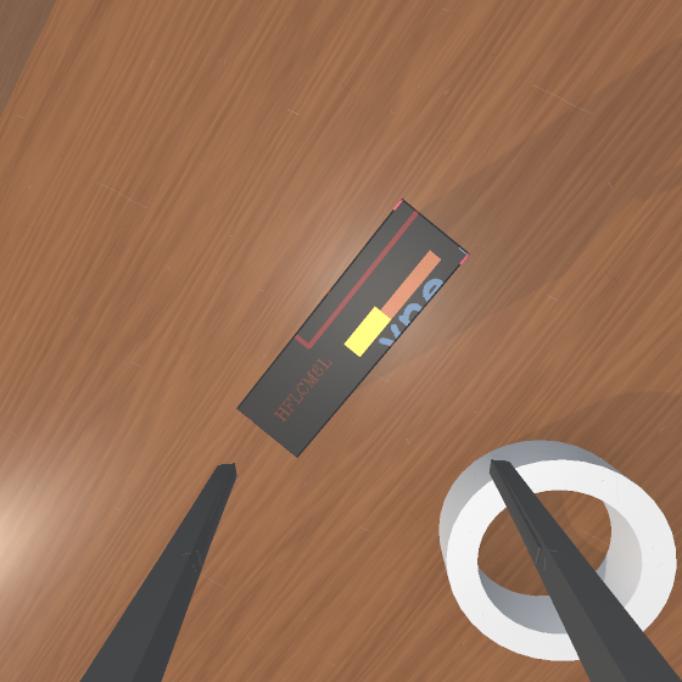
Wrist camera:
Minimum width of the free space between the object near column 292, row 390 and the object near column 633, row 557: 8 cm
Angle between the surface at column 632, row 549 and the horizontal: 90°
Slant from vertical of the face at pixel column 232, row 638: 90°
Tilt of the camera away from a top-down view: 9°
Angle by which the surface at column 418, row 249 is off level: 0°
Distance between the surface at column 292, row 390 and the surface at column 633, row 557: 19 cm
